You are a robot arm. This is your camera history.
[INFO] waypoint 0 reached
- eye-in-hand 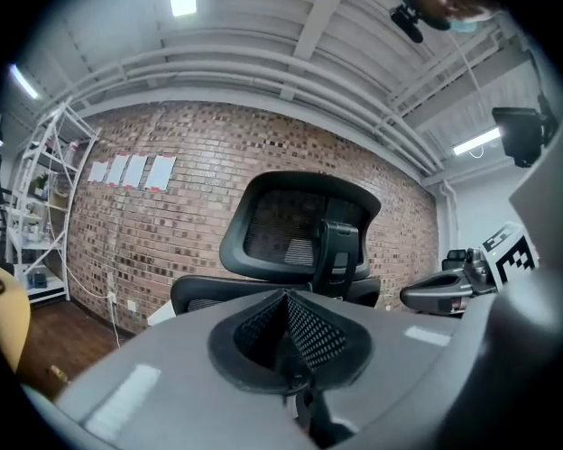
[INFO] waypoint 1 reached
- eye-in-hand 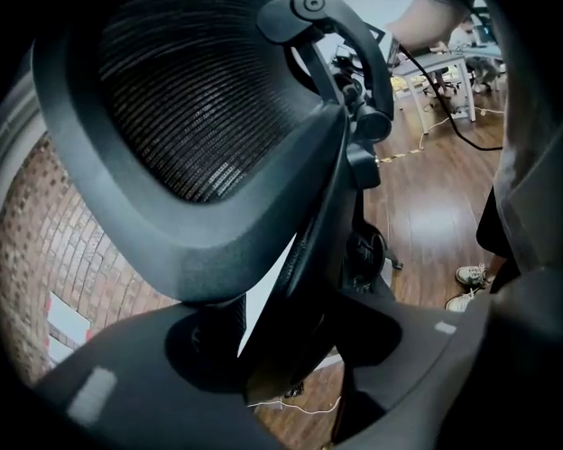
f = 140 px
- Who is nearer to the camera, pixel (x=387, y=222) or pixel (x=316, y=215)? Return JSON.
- {"answer": "pixel (x=316, y=215)"}
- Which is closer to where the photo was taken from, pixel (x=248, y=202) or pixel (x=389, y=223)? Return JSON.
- {"answer": "pixel (x=248, y=202)"}
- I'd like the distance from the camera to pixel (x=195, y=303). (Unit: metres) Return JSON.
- {"answer_m": 0.06}
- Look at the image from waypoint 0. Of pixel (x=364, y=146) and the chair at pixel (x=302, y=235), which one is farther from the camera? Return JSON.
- {"answer": "pixel (x=364, y=146)"}
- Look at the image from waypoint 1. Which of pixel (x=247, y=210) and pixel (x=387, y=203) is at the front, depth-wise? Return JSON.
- {"answer": "pixel (x=247, y=210)"}
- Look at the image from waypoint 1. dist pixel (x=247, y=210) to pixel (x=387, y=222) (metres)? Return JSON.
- {"answer_m": 1.23}
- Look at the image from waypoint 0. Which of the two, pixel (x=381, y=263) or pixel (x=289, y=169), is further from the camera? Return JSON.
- {"answer": "pixel (x=381, y=263)"}
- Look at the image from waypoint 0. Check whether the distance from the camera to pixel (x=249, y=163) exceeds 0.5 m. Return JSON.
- {"answer": true}
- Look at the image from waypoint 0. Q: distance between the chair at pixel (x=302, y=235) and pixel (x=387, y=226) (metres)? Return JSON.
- {"answer_m": 1.64}
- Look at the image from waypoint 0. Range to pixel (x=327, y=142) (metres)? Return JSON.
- {"answer_m": 1.25}
